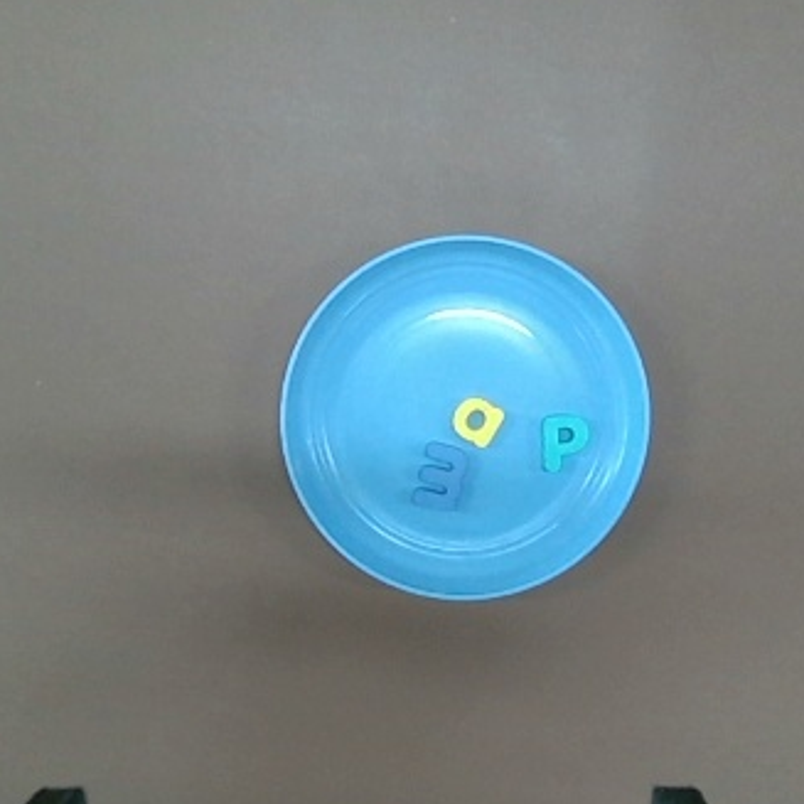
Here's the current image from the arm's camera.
Give me the depth of the blue plate. (Unit: meters) -> I'd estimate 0.523 metres.
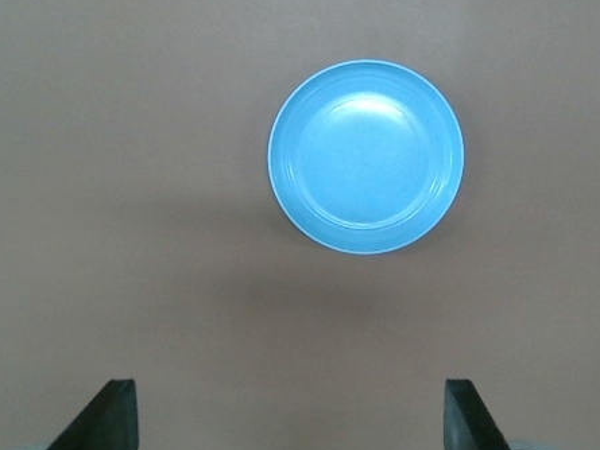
Give me the depth of the blue plate. (Unit: meters) -> I'd estimate 0.541 metres.
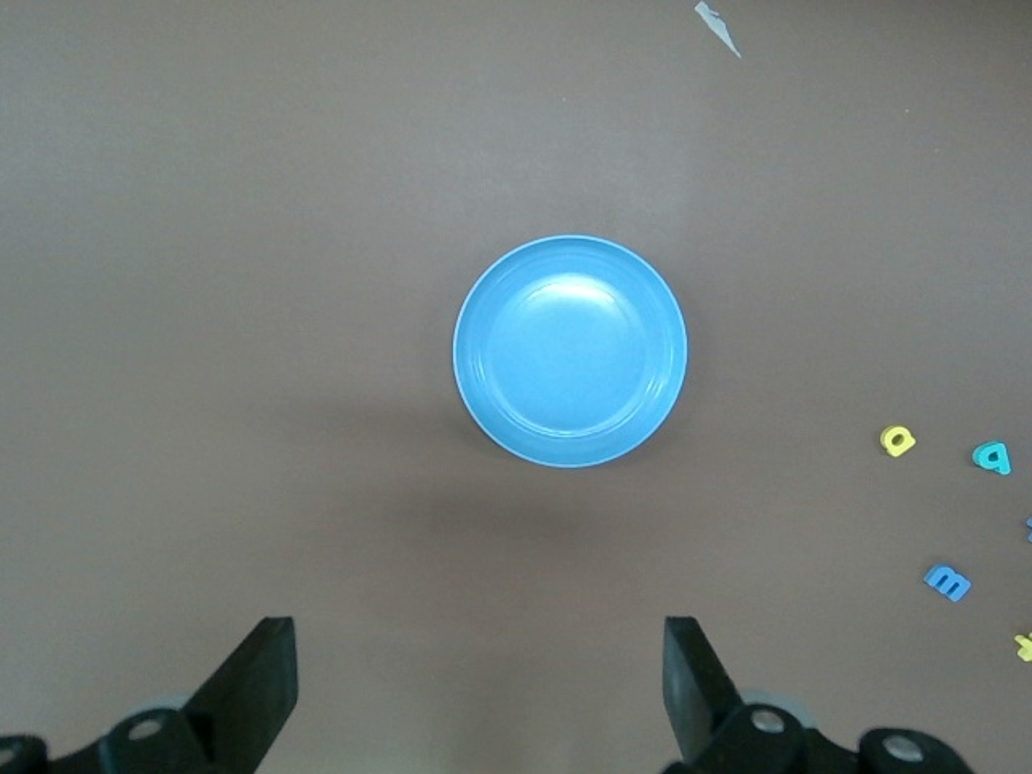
Give me the depth of the blue plate. (Unit: meters) -> I'd estimate 0.541 metres.
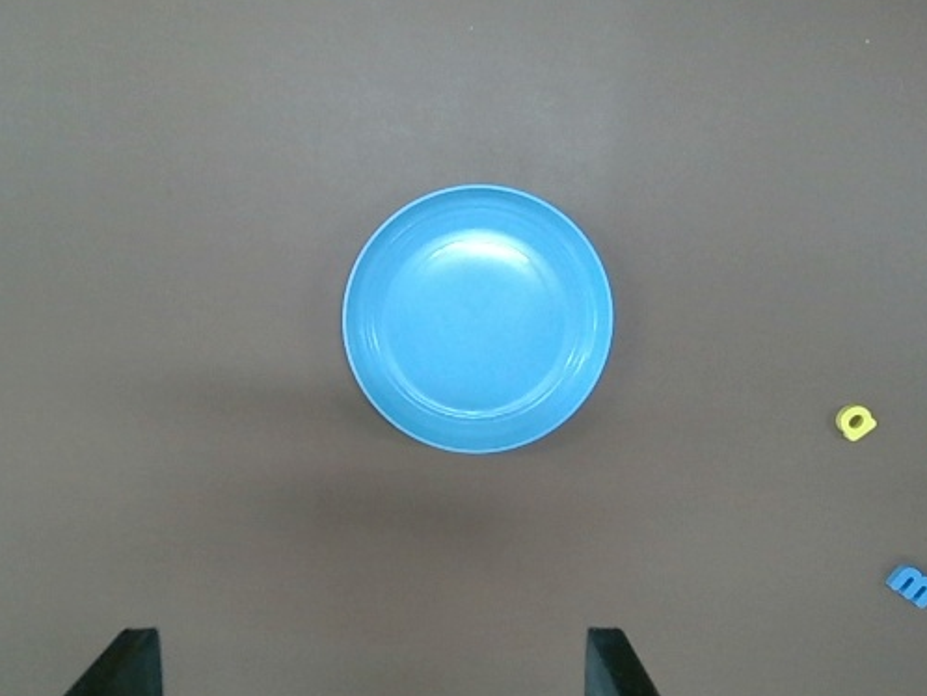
Give me the depth of the blue plate. (Unit: meters) -> I'd estimate 0.541 metres.
